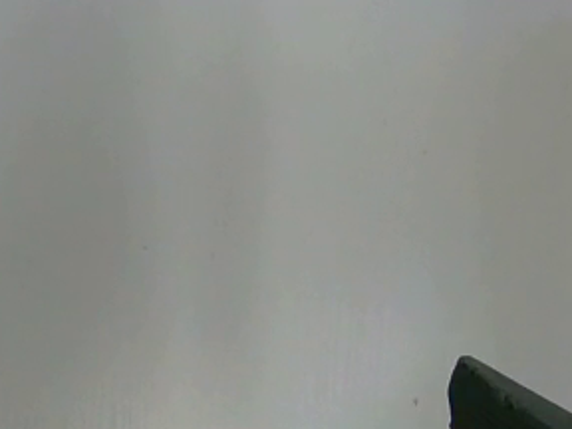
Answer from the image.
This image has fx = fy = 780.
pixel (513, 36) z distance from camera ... 48.0 cm
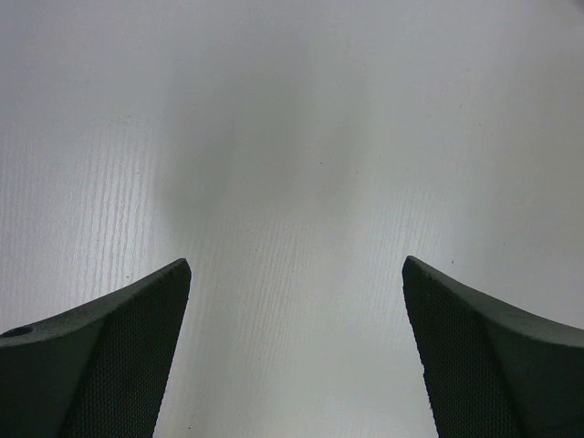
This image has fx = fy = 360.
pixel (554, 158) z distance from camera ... 38.2 cm
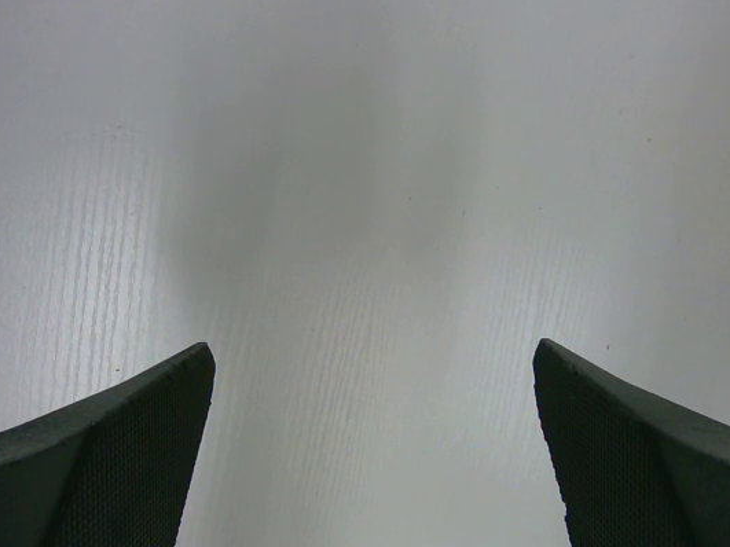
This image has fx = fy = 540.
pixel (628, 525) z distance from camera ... 9.0 cm
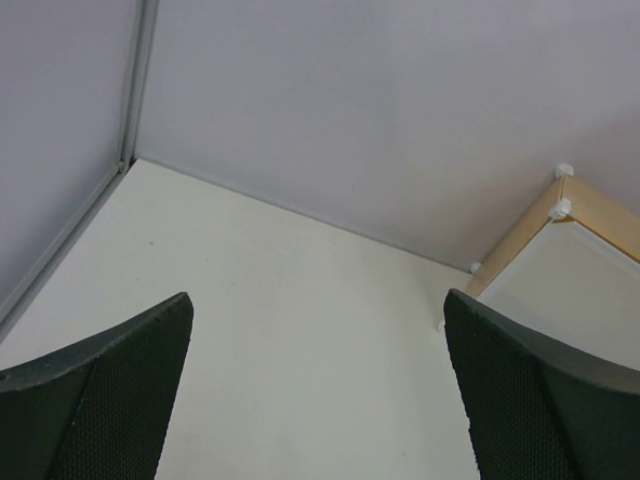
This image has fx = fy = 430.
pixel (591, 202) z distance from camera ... 79.0 cm
